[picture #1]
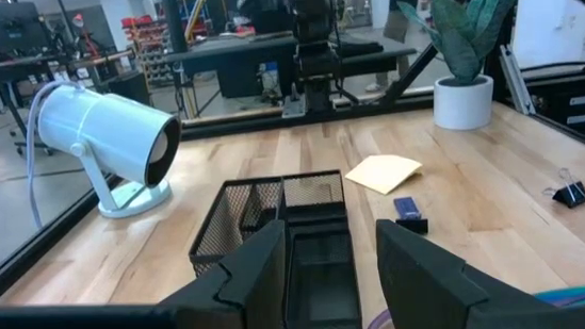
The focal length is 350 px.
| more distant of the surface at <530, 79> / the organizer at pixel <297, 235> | The surface at <530, 79> |
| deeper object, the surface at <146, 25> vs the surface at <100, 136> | The surface at <146, 25> |
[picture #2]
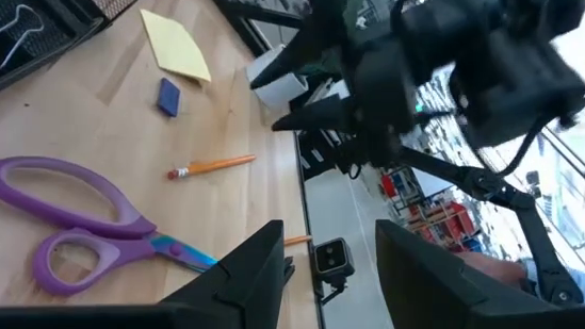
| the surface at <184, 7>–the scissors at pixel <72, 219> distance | 43cm |
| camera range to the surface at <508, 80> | 23cm |
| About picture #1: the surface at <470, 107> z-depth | 52cm |
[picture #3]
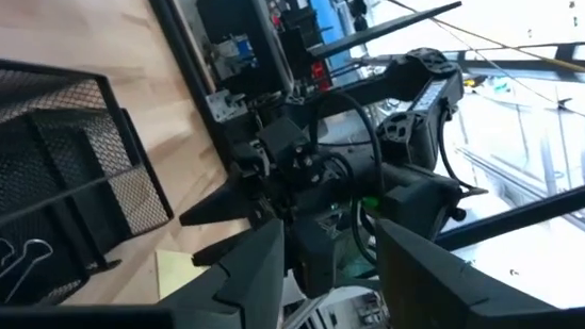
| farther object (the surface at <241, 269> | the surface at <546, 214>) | The surface at <546, 214> |
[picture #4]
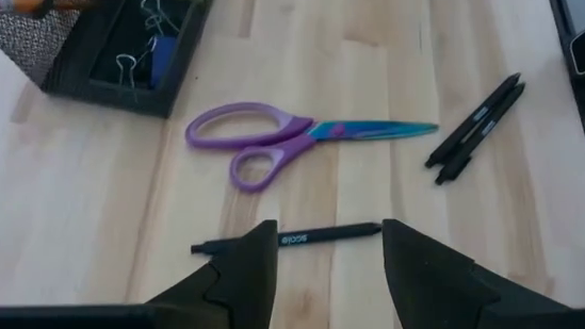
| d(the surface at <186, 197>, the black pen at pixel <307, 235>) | 10cm |
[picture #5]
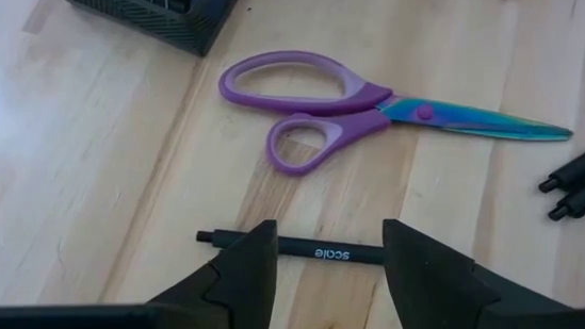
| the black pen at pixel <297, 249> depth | 20cm |
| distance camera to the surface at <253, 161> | 22cm |
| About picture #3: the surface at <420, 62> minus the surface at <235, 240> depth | 24cm |
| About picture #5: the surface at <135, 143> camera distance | 22cm |
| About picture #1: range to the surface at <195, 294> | 6cm |
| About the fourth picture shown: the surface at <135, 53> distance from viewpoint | 30cm |
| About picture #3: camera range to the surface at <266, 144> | 30cm |
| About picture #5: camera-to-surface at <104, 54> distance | 23cm |
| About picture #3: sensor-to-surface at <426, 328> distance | 7cm |
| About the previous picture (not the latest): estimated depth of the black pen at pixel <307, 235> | 27cm |
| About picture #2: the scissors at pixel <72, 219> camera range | 21cm |
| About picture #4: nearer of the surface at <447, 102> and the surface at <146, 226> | The surface at <146, 226> |
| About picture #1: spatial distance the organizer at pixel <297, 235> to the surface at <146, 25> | 342cm |
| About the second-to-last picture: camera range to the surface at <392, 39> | 35cm |
